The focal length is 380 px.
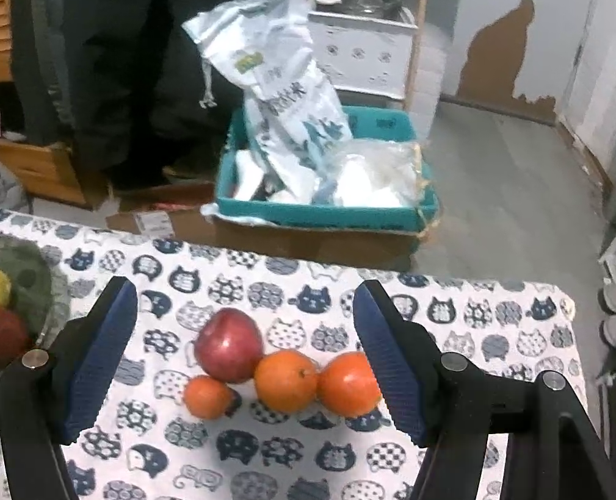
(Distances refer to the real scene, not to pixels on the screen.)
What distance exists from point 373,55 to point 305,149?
0.27 metres

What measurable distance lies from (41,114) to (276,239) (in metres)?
0.54

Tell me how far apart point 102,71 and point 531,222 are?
127.3cm

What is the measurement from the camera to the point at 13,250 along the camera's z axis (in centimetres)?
42.0

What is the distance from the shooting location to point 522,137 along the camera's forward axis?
1.44m

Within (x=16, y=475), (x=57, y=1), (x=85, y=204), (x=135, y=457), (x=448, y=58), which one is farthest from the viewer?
(x=448, y=58)

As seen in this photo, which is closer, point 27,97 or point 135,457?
point 135,457

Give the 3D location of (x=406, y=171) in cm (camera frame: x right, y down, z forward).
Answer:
(15.3, -11.6, 55.7)

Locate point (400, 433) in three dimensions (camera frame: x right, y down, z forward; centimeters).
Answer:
(10.4, 19.6, 35.9)

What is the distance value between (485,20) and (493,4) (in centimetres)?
8.2

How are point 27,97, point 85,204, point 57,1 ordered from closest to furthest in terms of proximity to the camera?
1. point 57,1
2. point 27,97
3. point 85,204

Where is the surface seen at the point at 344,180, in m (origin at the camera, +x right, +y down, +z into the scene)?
(0.059, -0.110, 0.598)

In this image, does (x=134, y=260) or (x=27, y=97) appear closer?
(x=134, y=260)

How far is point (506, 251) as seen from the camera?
1.03m

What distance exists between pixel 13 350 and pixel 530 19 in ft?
6.20

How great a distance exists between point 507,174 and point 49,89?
1.44m

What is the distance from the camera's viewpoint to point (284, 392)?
333mm

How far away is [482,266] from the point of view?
0.99 meters

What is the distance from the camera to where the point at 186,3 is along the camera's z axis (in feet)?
1.59

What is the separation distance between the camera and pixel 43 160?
81.1 cm

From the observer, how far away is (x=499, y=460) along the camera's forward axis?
1.075 feet

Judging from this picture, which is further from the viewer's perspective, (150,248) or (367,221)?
(367,221)

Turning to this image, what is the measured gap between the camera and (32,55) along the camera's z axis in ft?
1.63
